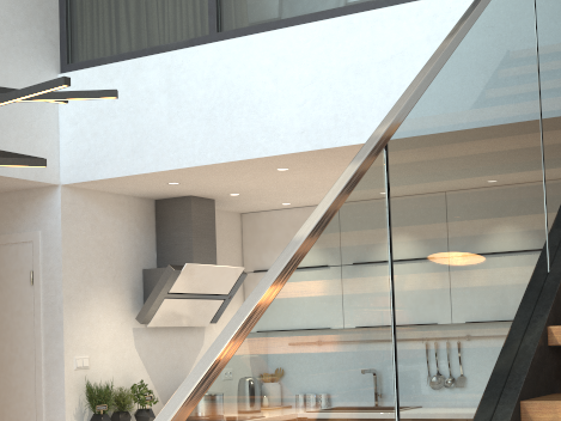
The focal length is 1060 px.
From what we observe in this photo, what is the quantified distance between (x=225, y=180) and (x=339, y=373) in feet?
16.2

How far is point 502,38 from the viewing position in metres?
2.73

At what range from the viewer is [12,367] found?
22.1ft

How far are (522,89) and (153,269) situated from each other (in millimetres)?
4703

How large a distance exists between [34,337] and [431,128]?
489 centimetres

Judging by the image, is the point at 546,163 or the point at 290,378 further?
the point at 546,163

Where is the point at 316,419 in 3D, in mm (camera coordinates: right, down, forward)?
(58, 339, 1707)

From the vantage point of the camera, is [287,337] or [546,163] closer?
[287,337]

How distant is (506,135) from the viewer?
2687 mm

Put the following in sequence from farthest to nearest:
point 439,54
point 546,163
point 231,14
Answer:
point 231,14 → point 546,163 → point 439,54

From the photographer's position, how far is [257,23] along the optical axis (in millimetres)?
6060

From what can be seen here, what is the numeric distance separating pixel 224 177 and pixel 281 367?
16.4 feet

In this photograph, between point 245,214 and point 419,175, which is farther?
point 245,214

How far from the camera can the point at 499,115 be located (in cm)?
265

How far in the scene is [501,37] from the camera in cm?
272

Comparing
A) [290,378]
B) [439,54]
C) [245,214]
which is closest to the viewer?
[290,378]

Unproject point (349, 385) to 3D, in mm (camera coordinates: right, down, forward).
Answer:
(120, 303, 1820)

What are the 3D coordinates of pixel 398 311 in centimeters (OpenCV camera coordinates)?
(23, 19, 202)

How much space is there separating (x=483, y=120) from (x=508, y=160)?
19 cm

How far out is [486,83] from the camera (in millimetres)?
2584

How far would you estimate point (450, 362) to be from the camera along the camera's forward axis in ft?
7.31

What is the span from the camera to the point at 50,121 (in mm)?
6639

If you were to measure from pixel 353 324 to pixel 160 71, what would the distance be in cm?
466
